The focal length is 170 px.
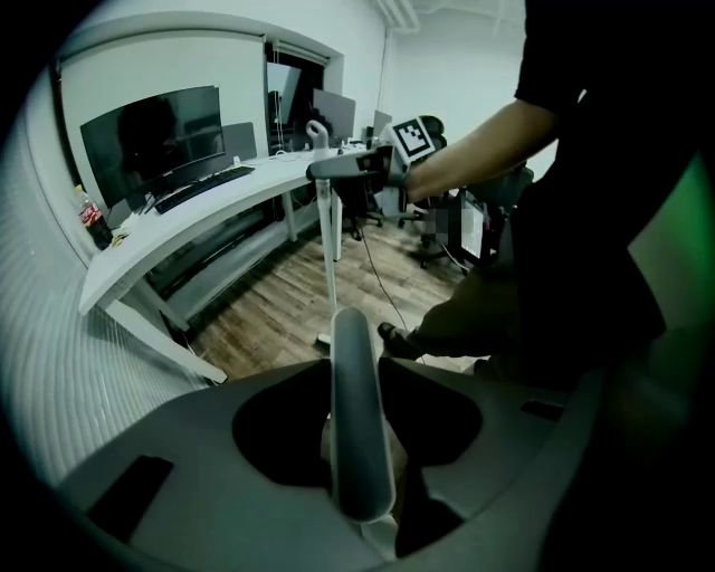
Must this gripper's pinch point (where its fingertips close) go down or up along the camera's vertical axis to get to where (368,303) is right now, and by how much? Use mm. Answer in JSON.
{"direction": "down", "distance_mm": 85}

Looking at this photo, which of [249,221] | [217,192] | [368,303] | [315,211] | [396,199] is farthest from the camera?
[315,211]

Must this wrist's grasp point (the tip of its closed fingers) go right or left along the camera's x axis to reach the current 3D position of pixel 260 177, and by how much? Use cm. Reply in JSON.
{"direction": "left", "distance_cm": 39.2}

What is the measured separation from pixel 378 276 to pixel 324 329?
0.57 metres

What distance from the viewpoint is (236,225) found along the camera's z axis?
4.499ft

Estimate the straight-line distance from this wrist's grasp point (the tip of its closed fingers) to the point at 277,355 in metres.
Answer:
0.90

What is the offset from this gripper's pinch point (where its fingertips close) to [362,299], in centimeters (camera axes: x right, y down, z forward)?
(3.8, 6.4, 101.0)

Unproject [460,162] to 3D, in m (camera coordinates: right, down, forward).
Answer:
(0.158, -0.181, 0.196)

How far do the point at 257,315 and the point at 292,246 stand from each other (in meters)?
0.72

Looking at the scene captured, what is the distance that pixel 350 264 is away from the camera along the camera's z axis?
4.406 ft

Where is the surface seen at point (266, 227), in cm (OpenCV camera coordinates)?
(-87.8, -54.4, 150.3)

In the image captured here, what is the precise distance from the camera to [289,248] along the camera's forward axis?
141.9cm

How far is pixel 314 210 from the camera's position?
1754 millimetres

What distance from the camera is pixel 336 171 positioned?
208 millimetres

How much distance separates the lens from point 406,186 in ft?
0.81

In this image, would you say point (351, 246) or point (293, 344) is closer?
point (293, 344)

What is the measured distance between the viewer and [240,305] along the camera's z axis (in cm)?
99.7

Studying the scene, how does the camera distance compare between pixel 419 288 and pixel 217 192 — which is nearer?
pixel 217 192

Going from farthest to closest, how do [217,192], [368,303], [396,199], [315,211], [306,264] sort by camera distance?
[315,211] → [306,264] → [368,303] → [217,192] → [396,199]

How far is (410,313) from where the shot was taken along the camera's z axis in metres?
1.07

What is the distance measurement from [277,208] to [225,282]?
0.89 metres

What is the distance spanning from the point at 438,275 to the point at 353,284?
0.74 metres

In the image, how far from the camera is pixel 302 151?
1.07m

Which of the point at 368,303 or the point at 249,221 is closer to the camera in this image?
the point at 368,303

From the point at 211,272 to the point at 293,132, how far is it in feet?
4.33

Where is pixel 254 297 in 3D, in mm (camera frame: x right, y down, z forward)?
(-694, 105, 1049)

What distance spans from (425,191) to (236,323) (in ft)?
3.80
